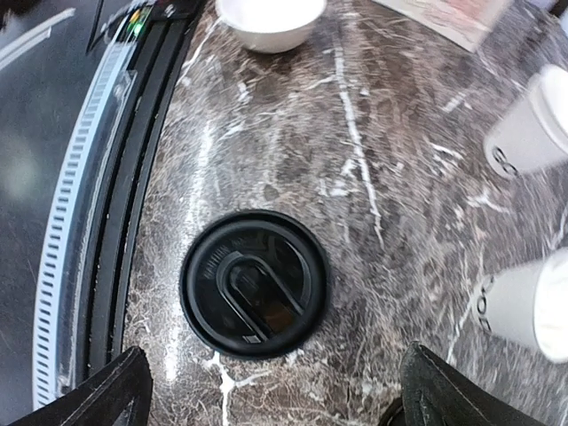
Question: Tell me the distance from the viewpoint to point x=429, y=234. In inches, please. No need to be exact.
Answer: Along the camera's viewing axis, point x=429, y=234 is 11 inches out.

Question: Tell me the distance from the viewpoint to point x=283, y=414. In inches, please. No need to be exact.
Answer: Along the camera's viewing axis, point x=283, y=414 is 10 inches out.

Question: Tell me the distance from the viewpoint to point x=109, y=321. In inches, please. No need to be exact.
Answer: Along the camera's viewing axis, point x=109, y=321 is 11 inches out.

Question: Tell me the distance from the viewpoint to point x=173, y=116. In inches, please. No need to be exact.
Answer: Along the camera's viewing axis, point x=173, y=116 is 12 inches out.

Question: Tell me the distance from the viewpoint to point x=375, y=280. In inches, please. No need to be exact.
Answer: Along the camera's viewing axis, point x=375, y=280 is 11 inches out.

